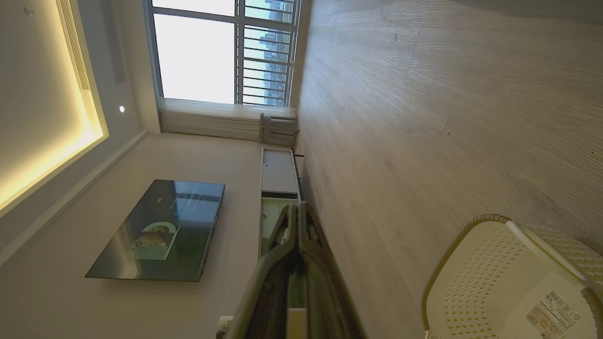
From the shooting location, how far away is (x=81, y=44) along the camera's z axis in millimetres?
2749

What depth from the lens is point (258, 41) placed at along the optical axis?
3.832 meters

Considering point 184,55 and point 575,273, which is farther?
point 184,55

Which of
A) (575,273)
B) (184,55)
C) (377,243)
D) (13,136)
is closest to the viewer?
(575,273)

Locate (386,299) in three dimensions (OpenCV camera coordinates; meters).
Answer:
(0.331, 0.510, 0.983)

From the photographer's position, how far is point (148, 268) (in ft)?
5.615

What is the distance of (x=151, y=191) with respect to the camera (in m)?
2.478

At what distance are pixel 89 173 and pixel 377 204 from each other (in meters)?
3.350

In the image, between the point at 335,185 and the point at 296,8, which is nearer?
the point at 335,185

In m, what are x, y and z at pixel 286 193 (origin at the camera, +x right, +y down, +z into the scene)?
(-0.130, 0.208, 2.135)

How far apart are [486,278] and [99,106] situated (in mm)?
4022

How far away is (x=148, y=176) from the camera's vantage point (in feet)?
9.593

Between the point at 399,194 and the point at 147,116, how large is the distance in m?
4.322

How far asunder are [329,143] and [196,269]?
1.334m

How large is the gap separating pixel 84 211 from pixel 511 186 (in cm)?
312.5

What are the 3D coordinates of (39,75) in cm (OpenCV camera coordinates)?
(-268.1, -96.3, 238.8)

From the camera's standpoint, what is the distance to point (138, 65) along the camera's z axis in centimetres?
370.0

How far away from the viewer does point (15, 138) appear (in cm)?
216.1

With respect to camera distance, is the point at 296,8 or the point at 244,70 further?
the point at 244,70

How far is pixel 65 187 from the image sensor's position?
2.574 m

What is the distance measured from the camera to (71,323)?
1.446 metres

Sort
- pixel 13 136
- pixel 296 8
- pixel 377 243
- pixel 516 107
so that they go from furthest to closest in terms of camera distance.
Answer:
pixel 296 8
pixel 13 136
pixel 377 243
pixel 516 107

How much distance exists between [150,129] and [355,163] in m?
3.957
